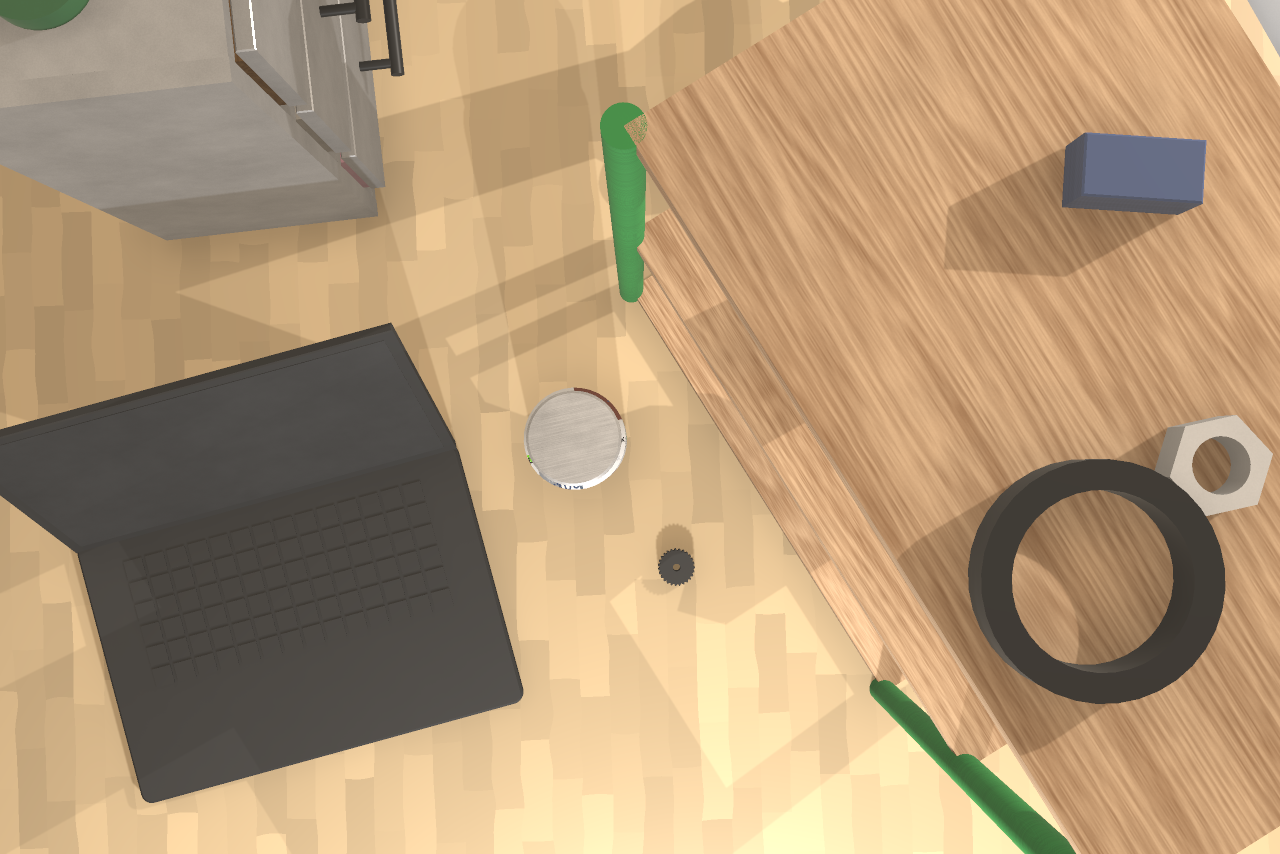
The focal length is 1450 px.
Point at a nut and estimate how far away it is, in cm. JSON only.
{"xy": [1241, 455], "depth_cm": 61.3}
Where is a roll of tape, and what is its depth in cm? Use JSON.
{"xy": [1181, 615], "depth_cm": 60.7}
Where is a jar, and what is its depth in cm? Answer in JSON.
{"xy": [575, 438], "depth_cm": 111.8}
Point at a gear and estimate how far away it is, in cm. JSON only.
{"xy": [681, 572], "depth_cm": 123.8}
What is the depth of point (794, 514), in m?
1.234
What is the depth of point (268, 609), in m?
1.237
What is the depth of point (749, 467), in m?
1.235
